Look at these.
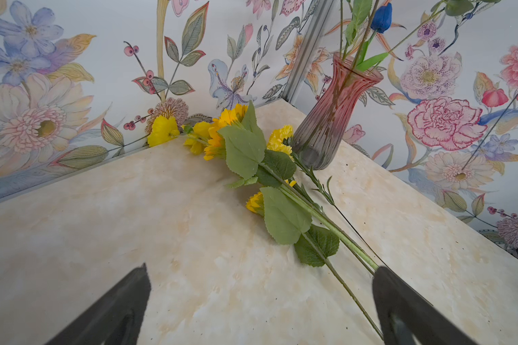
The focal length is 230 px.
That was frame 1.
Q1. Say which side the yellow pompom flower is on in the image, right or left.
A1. Left

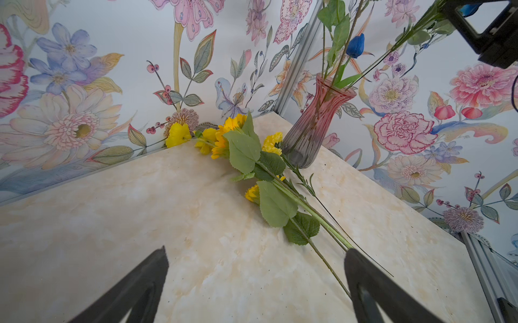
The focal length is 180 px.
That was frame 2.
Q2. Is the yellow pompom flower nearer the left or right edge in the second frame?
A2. Left

